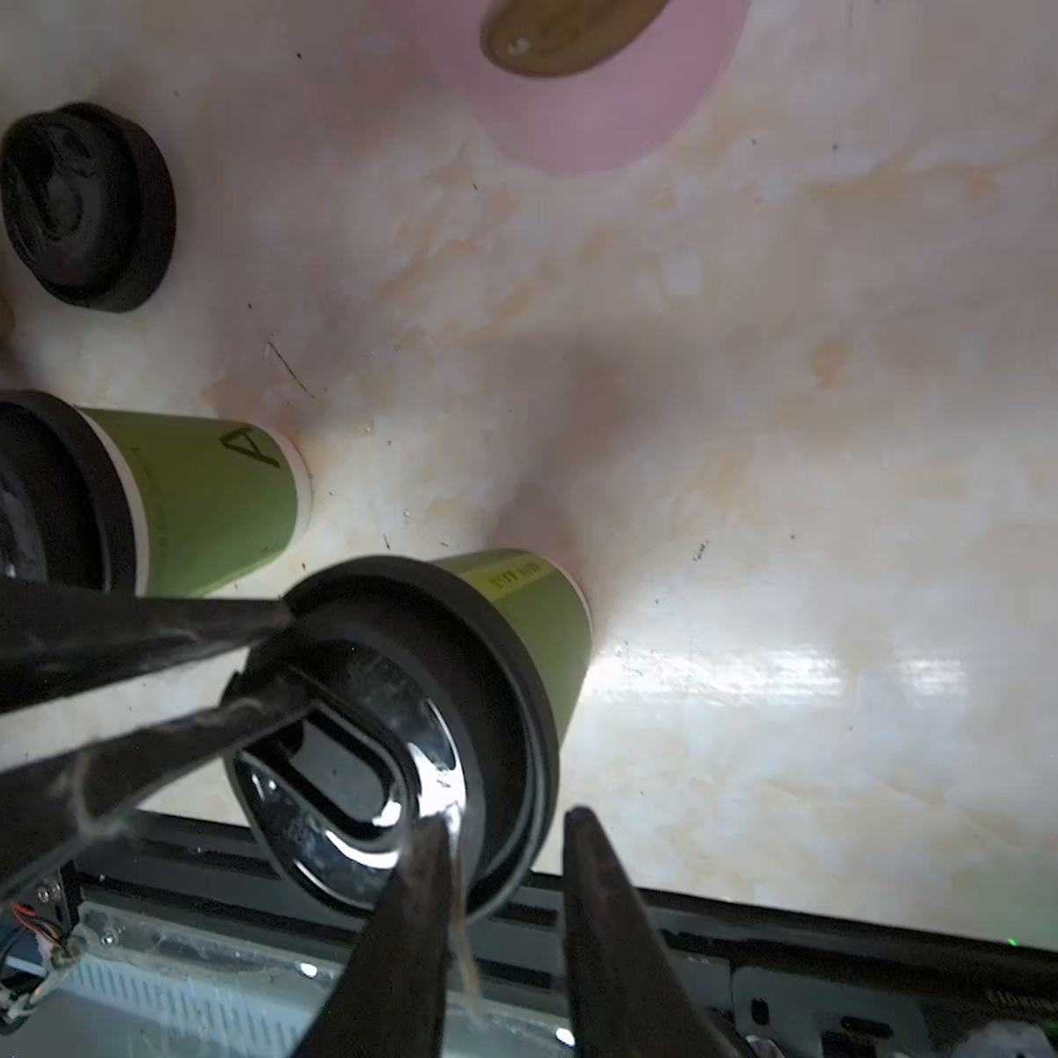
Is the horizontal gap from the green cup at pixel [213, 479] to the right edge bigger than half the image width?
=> Yes.
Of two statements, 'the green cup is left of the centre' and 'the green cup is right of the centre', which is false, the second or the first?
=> The second.
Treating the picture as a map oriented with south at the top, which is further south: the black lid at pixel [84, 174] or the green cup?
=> The black lid.
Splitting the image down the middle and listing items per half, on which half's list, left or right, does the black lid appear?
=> Left.
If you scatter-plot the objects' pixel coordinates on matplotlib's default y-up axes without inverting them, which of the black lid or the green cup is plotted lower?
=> The black lid.
